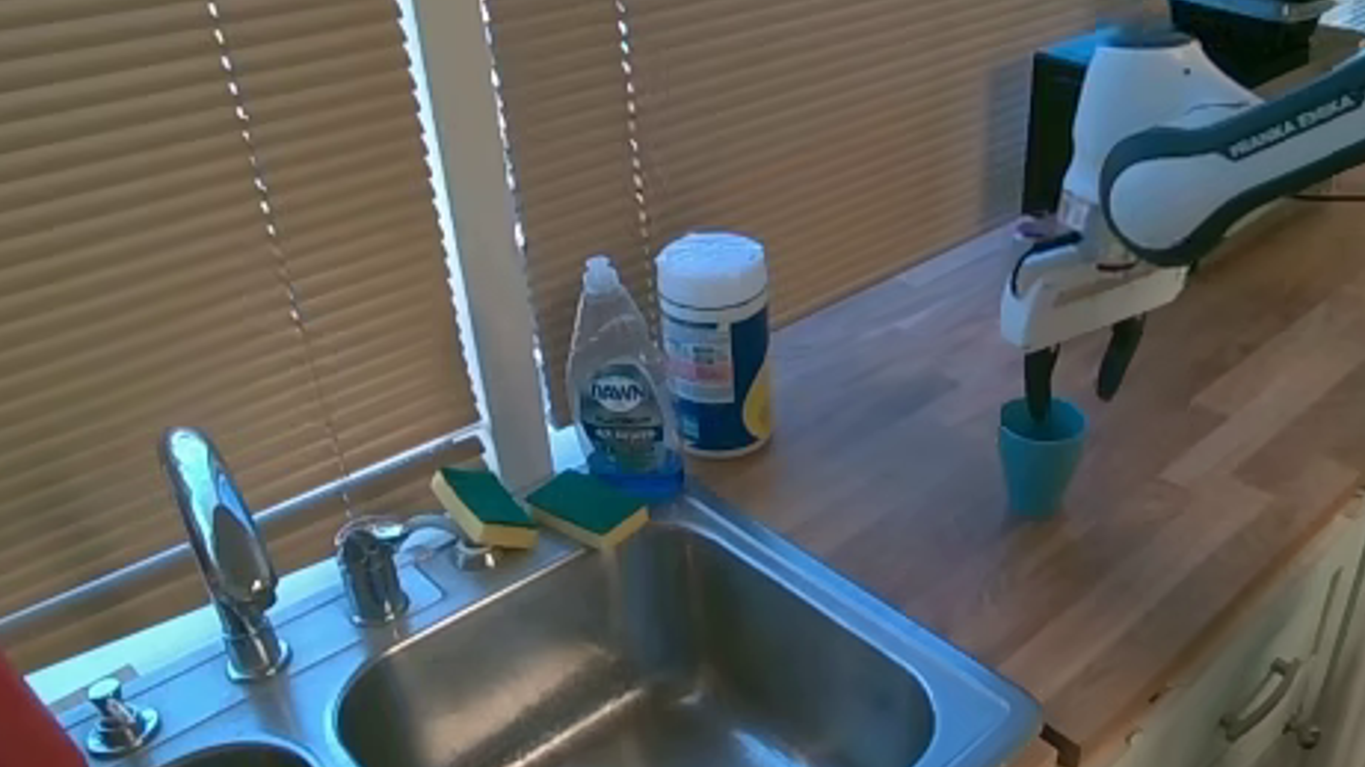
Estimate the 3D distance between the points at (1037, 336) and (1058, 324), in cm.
2.3
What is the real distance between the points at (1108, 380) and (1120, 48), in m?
0.331
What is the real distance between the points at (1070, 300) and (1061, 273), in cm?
3.4
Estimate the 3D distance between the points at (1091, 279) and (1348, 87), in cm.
30.0
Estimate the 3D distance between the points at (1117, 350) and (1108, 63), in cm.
28.7
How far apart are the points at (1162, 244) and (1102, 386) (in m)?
0.307
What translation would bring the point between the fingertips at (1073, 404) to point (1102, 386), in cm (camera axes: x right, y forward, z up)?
3.2, 1.7, 1.6
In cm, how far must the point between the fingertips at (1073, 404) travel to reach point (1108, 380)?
4.2
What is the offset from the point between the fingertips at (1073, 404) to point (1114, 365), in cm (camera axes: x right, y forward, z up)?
3.7, -0.3, 3.6
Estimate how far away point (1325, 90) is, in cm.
74.0
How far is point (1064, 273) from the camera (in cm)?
97.1
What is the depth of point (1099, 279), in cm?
100.6
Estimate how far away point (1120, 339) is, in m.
1.083
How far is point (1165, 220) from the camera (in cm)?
81.9
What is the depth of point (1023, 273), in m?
0.964
